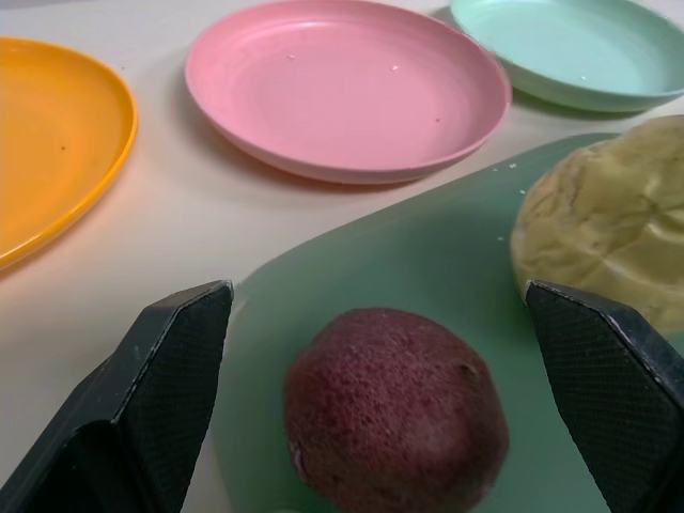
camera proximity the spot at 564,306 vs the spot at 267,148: spot at 564,306
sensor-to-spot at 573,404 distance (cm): 8.2
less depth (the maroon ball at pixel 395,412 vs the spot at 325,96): maroon ball at pixel 395,412
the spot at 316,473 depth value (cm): 10.1
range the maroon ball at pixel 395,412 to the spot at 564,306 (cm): 4.3
